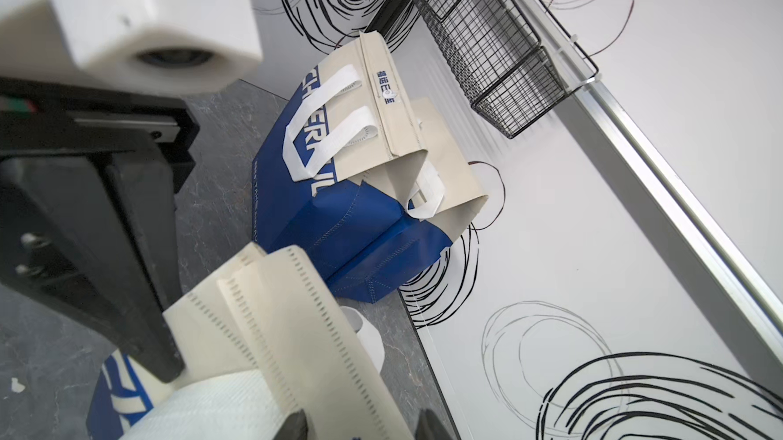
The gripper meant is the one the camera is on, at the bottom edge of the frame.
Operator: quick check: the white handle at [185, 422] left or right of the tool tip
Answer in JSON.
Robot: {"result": "left"}
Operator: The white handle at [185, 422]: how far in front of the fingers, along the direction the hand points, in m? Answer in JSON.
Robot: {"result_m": 0.006}
